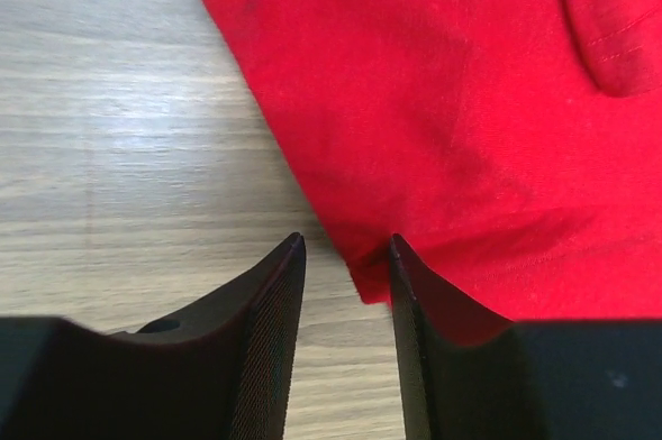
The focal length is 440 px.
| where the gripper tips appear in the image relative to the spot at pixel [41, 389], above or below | above |
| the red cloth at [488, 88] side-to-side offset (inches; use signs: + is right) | 2 |
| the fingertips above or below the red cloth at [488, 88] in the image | below |
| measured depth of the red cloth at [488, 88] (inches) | 6 |
